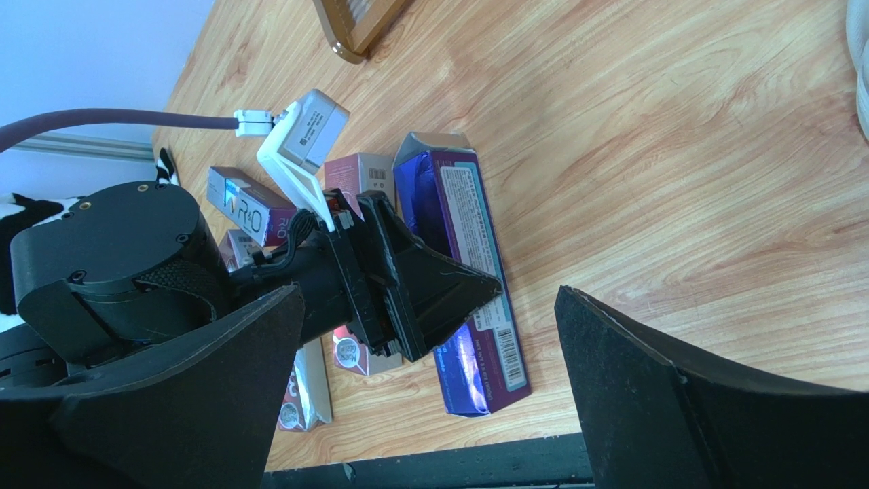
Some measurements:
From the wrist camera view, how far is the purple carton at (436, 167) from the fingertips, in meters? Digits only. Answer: 0.178
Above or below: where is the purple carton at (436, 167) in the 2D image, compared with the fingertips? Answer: above
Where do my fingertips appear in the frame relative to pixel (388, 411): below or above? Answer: above
